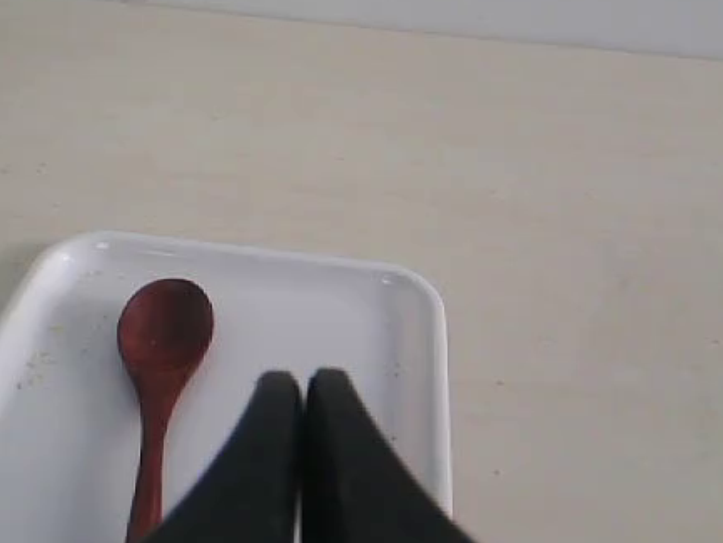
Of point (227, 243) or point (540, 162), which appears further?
point (540, 162)

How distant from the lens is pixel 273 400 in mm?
105

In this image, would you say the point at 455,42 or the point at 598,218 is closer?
the point at 598,218

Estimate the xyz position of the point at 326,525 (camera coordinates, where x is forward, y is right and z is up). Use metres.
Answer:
(0.084, -0.004, -0.025)

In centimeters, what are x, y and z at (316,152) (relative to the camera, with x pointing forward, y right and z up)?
(50.3, -2.8, 7.3)

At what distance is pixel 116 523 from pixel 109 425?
0.045m

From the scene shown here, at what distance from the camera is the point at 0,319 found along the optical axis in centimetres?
36.1

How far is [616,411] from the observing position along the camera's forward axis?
1.200 feet

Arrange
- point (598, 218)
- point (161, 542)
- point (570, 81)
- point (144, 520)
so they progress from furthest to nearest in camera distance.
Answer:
point (570, 81) > point (598, 218) > point (144, 520) > point (161, 542)

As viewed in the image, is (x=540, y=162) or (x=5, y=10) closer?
(x=540, y=162)

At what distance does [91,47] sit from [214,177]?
19.7cm

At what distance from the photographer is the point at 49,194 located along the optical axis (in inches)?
17.64

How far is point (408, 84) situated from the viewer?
0.583m

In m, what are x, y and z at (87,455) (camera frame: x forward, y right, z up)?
(0.322, -0.106, -0.071)

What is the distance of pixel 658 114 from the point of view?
57.6 cm

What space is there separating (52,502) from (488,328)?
0.205 meters

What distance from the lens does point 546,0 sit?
63.0 cm

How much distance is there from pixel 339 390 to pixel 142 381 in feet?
0.816

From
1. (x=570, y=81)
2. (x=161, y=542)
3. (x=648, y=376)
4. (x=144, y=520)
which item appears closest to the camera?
(x=161, y=542)

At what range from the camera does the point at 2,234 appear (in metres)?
0.419

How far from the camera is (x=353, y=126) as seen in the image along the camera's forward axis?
20.93 inches

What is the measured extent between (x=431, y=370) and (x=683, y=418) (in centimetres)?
10.8

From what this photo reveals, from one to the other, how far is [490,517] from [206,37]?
435mm
